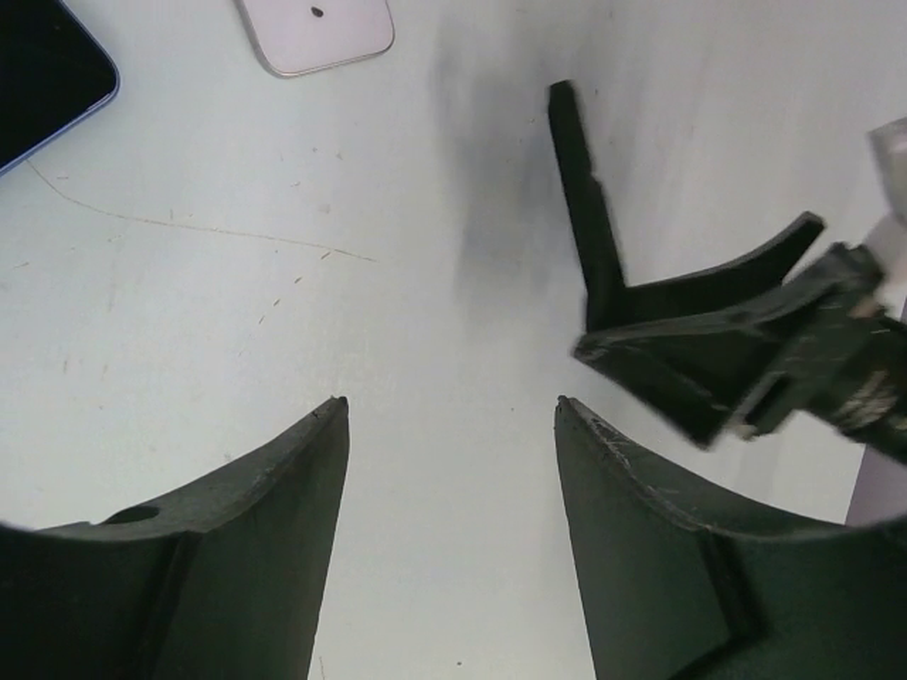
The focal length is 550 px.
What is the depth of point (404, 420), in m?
0.327
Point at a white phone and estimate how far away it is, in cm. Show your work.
Pixel: (301, 36)
Opposite edges: (250, 38), (393, 38)
Size in pixels = 393 - 250 = 143 px
Real size ≈ 7.1 cm
Distance from the camera = focal length × real size / size in pixels = 550 × 7.1 / 143 = 27.3 cm
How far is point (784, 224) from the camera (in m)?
0.504
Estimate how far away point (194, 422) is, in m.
0.266
